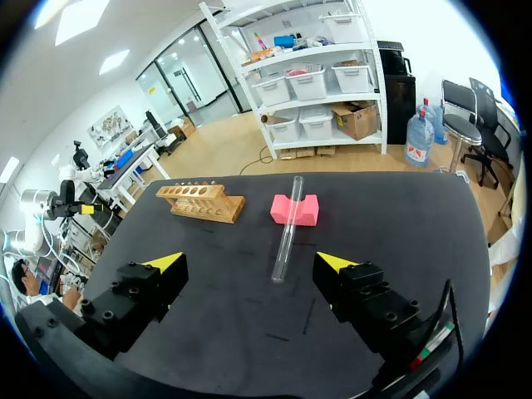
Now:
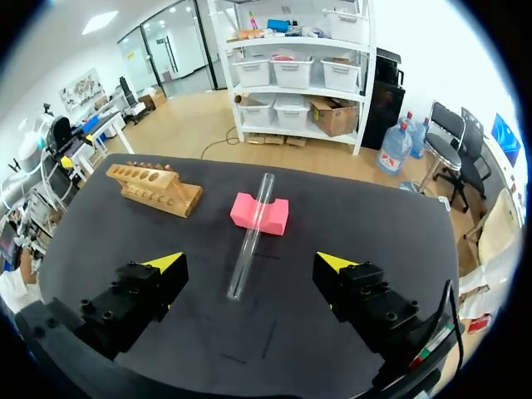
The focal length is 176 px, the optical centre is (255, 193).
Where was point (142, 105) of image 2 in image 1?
[173, 136]
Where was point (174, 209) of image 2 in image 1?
[222, 218]
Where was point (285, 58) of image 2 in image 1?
[299, 72]
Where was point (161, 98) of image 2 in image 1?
[190, 127]
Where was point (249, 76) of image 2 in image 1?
[270, 95]
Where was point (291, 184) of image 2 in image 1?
[319, 182]
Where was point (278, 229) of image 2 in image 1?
[310, 220]
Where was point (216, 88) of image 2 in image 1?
[241, 111]
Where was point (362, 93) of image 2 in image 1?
[377, 90]
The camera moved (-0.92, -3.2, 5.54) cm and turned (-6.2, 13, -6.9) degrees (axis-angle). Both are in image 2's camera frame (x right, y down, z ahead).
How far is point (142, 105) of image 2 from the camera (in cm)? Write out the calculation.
In image 1: (173, 136)
Lens distortion: too large to triangulate
Depth ≈ 278.7 cm
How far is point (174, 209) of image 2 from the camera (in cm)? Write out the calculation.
In image 1: (222, 218)
Lens distortion: too large to triangulate
Depth ≈ 30.4 cm
